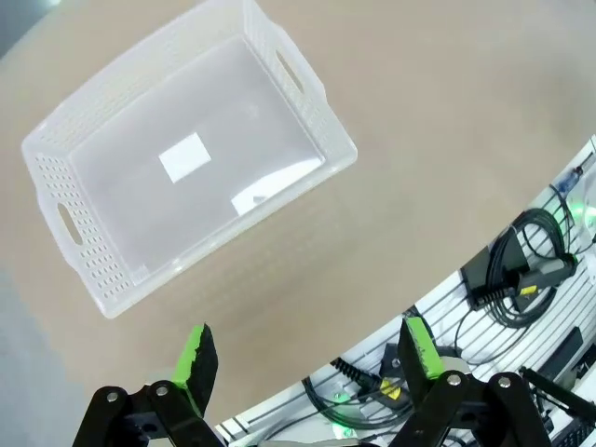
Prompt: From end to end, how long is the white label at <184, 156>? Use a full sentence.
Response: Measured end to end, the white label at <184, 156> is approximately 5.1 cm.

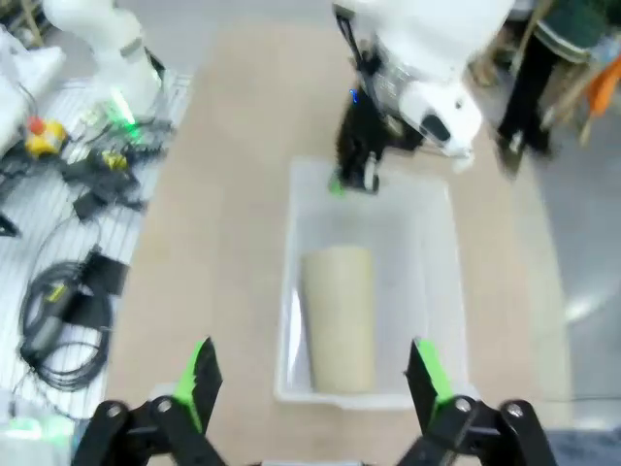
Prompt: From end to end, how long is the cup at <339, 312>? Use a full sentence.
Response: Measured end to end, the cup at <339, 312> is approximately 15.9 cm.

